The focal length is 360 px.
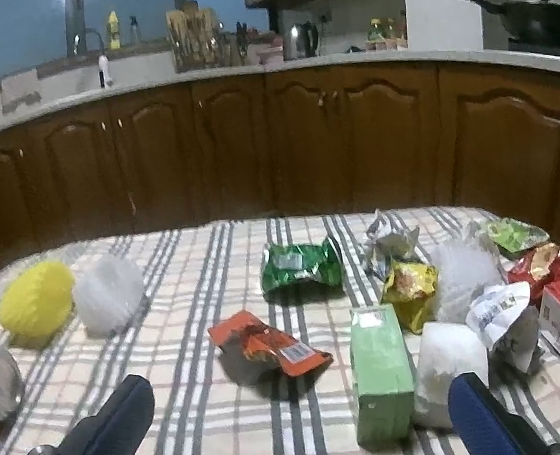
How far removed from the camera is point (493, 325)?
0.249m

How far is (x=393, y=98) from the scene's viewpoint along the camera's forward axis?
1.158 metres

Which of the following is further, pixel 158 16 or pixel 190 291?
pixel 158 16

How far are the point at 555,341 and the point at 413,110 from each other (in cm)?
96.5

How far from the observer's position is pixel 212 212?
4.931ft

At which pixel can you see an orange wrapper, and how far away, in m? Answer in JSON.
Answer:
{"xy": [267, 348], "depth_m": 0.271}

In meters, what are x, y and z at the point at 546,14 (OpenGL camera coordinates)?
(0.772, 0.678, -0.747)

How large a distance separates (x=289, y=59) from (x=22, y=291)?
1.765m

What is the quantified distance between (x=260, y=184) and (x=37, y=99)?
1.184 meters

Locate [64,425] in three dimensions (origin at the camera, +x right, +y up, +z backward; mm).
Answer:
(-193, -165, -247)

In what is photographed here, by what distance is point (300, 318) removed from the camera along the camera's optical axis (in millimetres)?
364

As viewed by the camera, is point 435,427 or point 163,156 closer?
point 435,427

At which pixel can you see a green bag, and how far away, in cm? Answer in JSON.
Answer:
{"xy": [302, 266], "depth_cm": 39.3}

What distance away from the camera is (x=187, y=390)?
0.289 meters

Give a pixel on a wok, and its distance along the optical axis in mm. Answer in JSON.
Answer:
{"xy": [543, 19], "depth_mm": 762}

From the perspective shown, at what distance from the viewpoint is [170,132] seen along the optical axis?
133.7cm

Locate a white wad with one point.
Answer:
[449,372]

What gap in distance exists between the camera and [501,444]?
0.064 meters

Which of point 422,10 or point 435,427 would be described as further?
point 422,10

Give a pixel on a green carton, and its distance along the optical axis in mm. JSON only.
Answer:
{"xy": [382, 372], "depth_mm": 224}

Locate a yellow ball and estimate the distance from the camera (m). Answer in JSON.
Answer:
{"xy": [37, 304], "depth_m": 0.350}

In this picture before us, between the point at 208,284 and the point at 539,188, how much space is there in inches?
31.48

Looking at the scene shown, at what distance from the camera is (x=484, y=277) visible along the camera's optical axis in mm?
304
